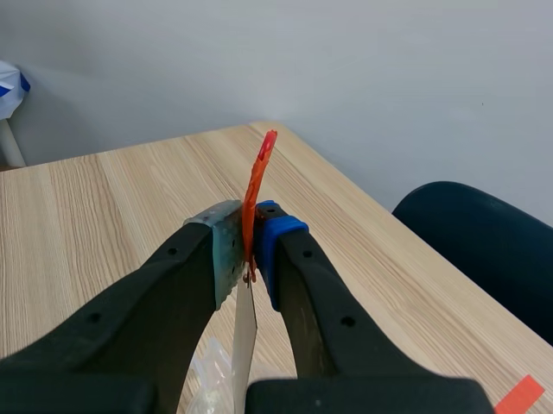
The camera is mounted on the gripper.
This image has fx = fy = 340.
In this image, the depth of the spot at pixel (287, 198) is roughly 58.4 centimeters.
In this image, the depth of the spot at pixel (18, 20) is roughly 68.8 centimeters.
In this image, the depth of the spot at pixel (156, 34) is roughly 69.1 centimeters.
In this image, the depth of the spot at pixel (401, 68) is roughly 69.8 centimeters.
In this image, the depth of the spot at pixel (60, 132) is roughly 85.4 centimeters.
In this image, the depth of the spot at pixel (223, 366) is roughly 28.5 centimeters.
